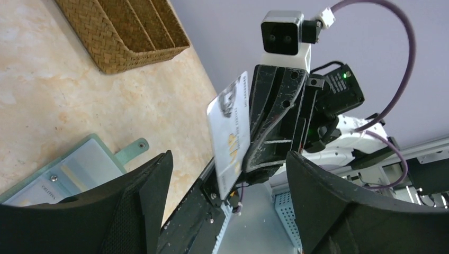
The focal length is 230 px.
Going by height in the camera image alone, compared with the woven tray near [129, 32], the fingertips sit lower.
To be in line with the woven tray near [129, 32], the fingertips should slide 7.1 inches to the left.
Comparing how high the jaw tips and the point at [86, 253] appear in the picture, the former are higher.
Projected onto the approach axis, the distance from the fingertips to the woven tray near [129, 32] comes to 12.5 inches.
